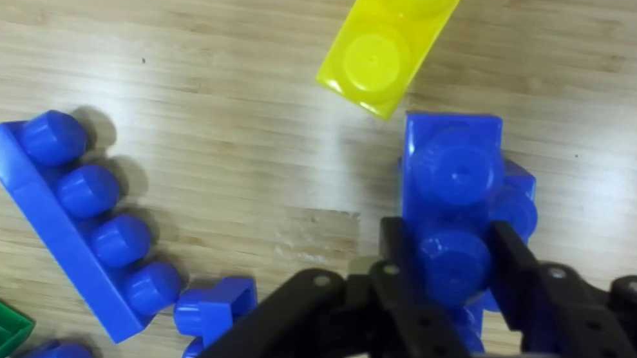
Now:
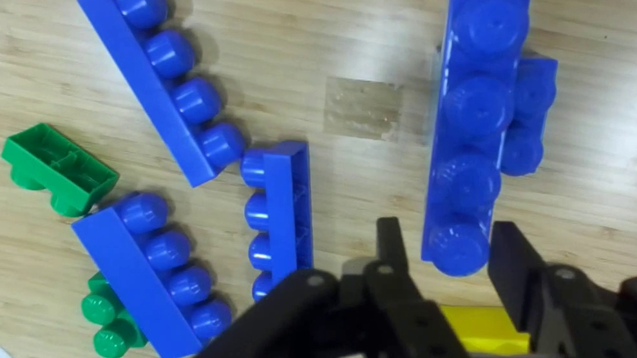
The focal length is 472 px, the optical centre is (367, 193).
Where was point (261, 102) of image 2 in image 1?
[198, 236]
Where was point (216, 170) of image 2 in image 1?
[143, 321]
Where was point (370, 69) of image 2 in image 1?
[320, 197]
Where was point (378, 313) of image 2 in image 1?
on the gripper
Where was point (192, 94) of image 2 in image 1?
[112, 236]
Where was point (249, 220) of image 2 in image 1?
out of view
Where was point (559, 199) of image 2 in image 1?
hidden
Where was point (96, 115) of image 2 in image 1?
[8, 256]
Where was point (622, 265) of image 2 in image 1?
out of view
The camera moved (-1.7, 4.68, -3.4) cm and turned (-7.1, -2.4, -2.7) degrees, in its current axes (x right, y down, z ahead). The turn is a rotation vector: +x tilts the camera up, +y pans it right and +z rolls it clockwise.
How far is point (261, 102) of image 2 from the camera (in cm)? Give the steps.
Same point in image 1: (198, 236)
Lens distortion: small
With the camera's turn undone = (198, 236) rotated by (7.1, 2.4, 2.7) degrees = (220, 170)
Disparity in y = 170 - 102 = 68 px
Pixels from centre = 170 - 193 = -23 px
Depth = (focal length * move down - pixels from centre * move ahead) / disparity = (472 * 4.68 - (-23) * (-3.4)) / 68 = (2208.96 - 78.2) / 68 = 2130.76 / 68 = 31.3 cm
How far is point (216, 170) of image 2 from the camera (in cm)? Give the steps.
Same point in image 1: (143, 321)
Lens distortion: small
With the camera's turn undone = (143, 321) rotated by (7.1, 2.4, 2.7) degrees = (168, 249)
Disparity in y = 249 - 170 = 79 px
Pixels from centre = 249 - 193 = 56 px
Depth = (focal length * move down - pixels from centre * move ahead) / disparity = (472 * 4.68 - 56 * (-3.4)) / 79 = (2208.96 - (-190.4)) / 79 = 2399.36 / 79 = 30.4 cm
